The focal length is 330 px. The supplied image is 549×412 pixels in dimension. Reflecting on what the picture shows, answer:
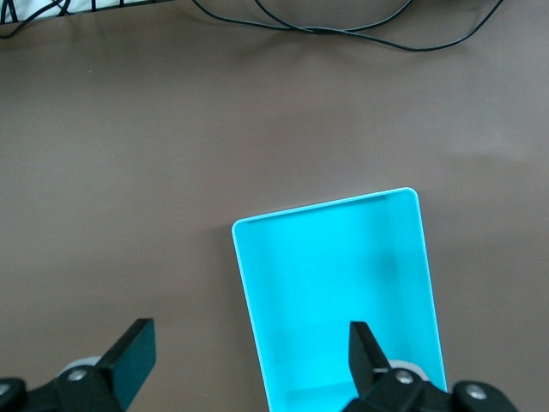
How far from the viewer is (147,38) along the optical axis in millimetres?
504

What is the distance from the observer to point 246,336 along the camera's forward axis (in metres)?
0.54

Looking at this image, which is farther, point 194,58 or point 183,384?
point 183,384

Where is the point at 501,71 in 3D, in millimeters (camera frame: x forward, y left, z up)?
(500, -342, 206)

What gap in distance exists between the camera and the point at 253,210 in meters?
0.52

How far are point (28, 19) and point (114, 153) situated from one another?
0.24 meters

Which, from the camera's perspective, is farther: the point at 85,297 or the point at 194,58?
the point at 85,297

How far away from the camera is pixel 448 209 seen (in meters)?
0.52

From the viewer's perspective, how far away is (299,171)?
0.52 m

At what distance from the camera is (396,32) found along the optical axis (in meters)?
0.50

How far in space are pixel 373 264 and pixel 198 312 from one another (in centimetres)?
29.1

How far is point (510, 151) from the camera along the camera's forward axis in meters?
0.51

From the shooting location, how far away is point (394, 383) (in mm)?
101

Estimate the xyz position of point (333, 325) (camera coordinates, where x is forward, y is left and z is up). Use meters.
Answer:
(0.532, -0.091, -0.190)

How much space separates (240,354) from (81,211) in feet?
1.13

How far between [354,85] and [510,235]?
341mm

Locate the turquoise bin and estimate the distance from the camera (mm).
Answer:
(326, 208), 518 mm
